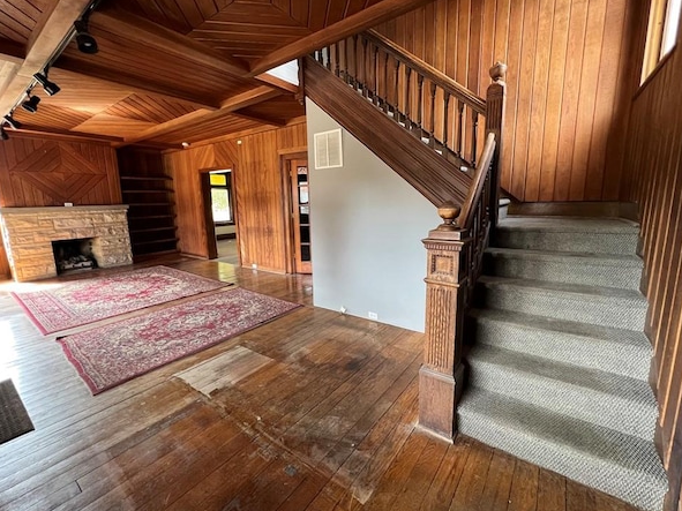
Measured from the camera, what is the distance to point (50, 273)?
6287 mm

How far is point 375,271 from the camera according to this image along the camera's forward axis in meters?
3.50

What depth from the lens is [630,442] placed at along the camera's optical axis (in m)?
1.52

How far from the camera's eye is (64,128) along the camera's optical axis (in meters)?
5.85

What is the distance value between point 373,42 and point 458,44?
1125 mm

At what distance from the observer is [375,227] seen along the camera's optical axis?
3.38m

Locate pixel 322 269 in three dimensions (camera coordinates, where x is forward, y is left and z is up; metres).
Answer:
(3.99, 0.23, -0.17)

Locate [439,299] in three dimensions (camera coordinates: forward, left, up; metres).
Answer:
(1.76, -0.54, -0.24)

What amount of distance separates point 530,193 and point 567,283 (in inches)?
64.7

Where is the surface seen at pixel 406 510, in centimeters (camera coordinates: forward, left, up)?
(144, -30, -115)

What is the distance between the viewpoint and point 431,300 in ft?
5.87

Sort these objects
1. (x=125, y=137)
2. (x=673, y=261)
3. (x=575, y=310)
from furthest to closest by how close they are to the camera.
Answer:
(x=125, y=137), (x=575, y=310), (x=673, y=261)

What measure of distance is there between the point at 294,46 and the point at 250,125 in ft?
10.1

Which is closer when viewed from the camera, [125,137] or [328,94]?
[328,94]

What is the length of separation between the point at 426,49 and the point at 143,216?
7.60m

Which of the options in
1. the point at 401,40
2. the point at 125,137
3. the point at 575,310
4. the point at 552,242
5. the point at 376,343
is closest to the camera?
the point at 575,310

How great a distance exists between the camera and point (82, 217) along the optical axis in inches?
263

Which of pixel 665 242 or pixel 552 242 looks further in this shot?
pixel 552 242

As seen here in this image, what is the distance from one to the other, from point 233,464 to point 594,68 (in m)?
4.31

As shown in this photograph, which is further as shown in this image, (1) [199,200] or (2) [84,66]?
(1) [199,200]

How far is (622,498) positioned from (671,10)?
3.08 m

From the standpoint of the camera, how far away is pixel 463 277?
178 centimetres

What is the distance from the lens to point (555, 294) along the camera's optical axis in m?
2.04
